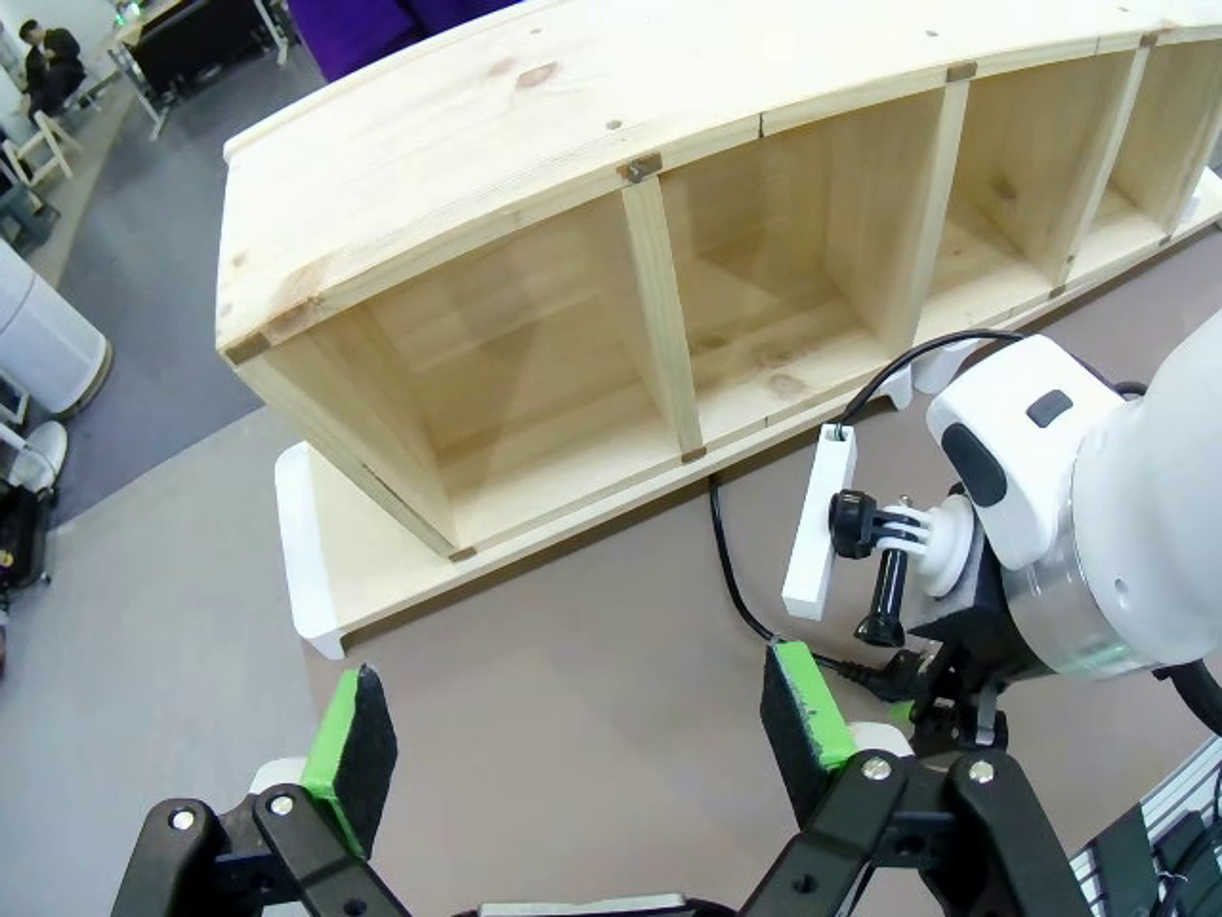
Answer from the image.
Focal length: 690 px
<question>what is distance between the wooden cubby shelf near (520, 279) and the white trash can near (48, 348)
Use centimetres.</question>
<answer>roughly 166.9 centimetres</answer>
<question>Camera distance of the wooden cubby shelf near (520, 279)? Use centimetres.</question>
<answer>Somewhere near 55.7 centimetres.</answer>
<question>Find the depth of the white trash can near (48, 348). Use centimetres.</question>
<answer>Its depth is about 139.7 centimetres.</answer>
